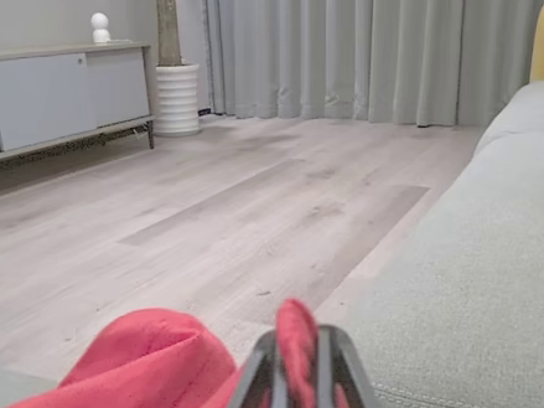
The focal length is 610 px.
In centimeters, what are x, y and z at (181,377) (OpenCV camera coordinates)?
(-2.8, 5.4, 18.5)

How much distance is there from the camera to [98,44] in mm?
2720

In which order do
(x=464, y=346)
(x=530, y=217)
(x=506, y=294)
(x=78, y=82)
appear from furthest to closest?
1. (x=78, y=82)
2. (x=530, y=217)
3. (x=506, y=294)
4. (x=464, y=346)

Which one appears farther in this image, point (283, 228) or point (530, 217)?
point (283, 228)

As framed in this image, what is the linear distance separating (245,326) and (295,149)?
5.941ft

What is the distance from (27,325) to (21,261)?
41.8 centimetres

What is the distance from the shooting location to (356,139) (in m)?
3.19

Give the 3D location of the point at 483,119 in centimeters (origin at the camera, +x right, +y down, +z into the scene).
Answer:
(116.3, -45.6, 341.0)

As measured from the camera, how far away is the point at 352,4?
3599 mm

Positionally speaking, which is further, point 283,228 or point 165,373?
point 283,228

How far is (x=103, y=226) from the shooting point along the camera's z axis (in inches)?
76.65

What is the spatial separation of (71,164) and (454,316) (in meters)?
2.55

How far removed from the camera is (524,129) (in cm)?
146.8

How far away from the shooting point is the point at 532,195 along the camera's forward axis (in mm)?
826

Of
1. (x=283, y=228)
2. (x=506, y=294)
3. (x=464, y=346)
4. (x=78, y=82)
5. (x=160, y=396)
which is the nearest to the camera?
(x=160, y=396)

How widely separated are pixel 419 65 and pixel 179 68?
1302 mm

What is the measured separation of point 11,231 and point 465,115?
2.48 metres

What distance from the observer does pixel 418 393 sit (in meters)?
0.45

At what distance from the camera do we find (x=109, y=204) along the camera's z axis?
2196 mm

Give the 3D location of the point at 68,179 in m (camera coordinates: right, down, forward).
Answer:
(-0.830, -0.095, 2.574)

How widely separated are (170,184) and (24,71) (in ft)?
2.15

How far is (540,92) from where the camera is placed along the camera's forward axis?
2.01 metres

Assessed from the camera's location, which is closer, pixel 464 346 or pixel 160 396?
pixel 160 396
